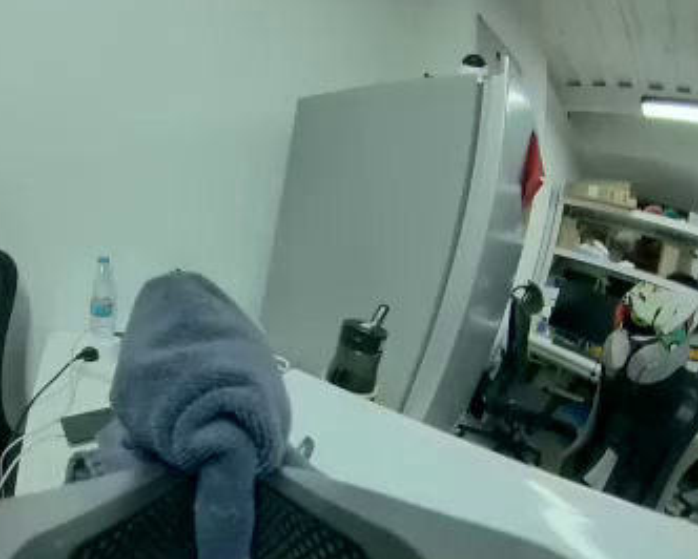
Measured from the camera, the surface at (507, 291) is 36.3 inches away.
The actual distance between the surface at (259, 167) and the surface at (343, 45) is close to 22.3 inches.
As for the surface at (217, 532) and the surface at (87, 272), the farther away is the surface at (87, 272).
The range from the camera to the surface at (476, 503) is 6.5 inches.
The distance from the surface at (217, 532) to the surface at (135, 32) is 39.6 inches.
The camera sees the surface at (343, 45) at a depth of 40.5 inches.
